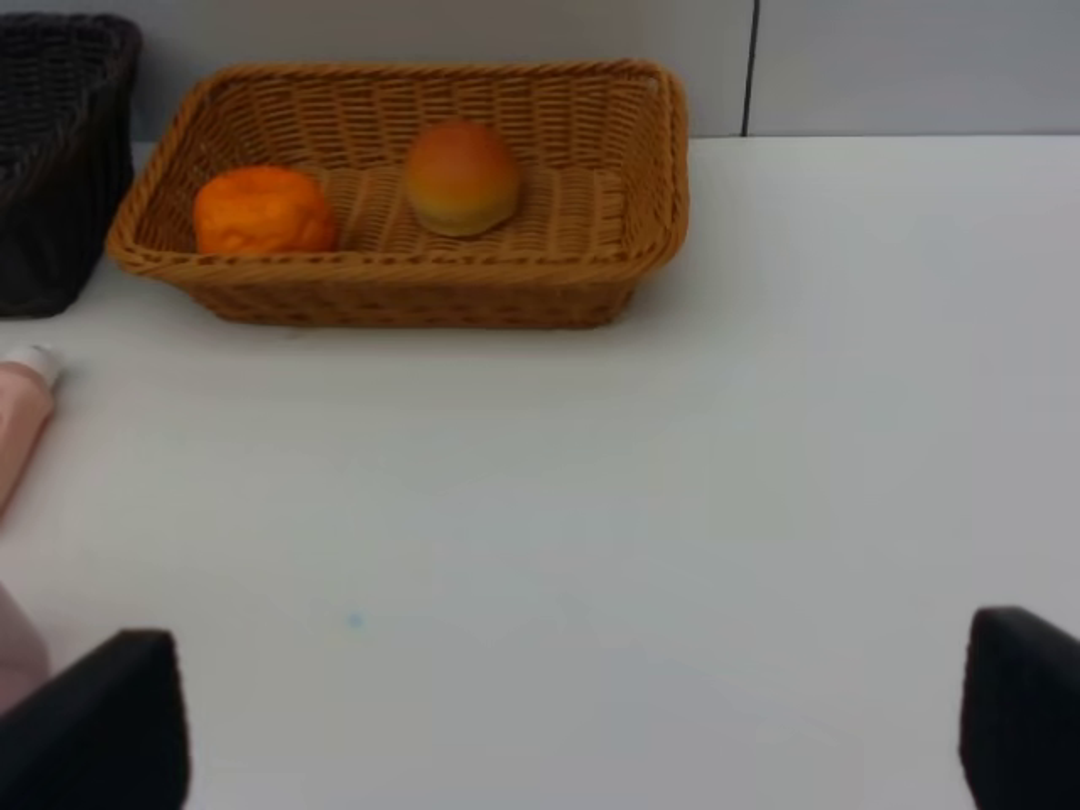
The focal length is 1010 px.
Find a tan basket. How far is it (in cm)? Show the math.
Pixel: (404, 291)
Opposite edges: (124, 200), (688, 192)
Apparent size = sqrt((688 - 124)^2 + (200 - 192)^2) = 564 px
True size: about 29.0 cm
Depth = focal length * true size / apparent size = 1010 * 29.0 / 564 = 51.9 cm
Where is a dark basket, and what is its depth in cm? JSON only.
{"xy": [59, 152], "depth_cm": 52.3}
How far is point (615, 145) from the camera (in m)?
0.619
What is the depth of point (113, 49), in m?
0.589
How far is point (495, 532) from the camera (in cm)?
45.7
